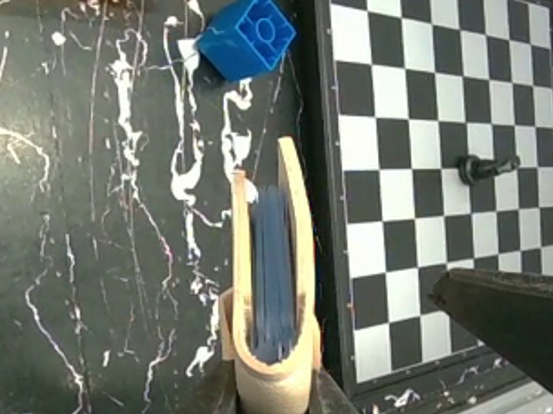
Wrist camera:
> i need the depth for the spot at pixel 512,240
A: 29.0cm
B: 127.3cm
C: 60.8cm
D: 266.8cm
C: 60.8cm
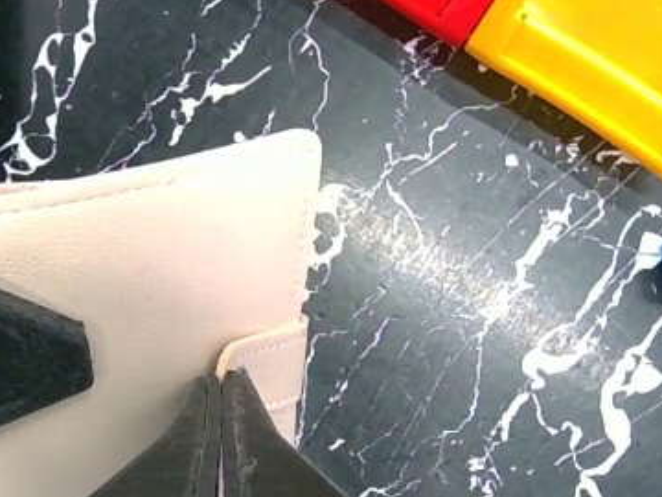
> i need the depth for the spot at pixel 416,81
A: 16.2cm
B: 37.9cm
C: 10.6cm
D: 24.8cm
B: 37.9cm
